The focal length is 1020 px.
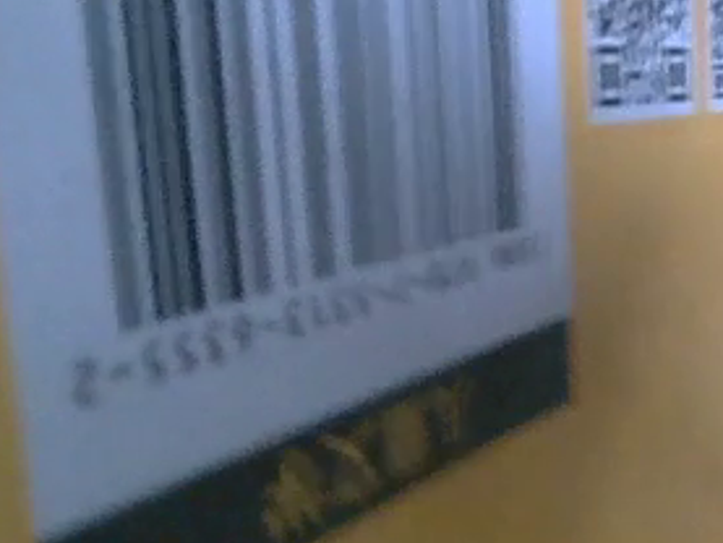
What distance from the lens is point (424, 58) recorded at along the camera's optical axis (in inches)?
2.24

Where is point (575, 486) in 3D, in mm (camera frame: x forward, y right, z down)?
(68, 15, 15)

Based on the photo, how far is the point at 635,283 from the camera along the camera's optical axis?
7.1cm

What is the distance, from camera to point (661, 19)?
71 mm

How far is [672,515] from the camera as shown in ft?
0.250

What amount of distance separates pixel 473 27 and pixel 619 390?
28 millimetres

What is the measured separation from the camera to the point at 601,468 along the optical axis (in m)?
0.070

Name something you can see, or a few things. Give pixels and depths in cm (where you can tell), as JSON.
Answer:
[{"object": "yellow book", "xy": [692, 439], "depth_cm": 7.8}, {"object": "barcode label", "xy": [301, 45]}]

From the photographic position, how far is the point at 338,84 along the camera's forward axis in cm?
5.3

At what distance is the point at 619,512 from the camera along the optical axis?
0.235ft

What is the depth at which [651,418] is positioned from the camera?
0.242 feet

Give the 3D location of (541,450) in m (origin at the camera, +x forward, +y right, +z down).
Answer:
(0.065, 0.012, 0.012)
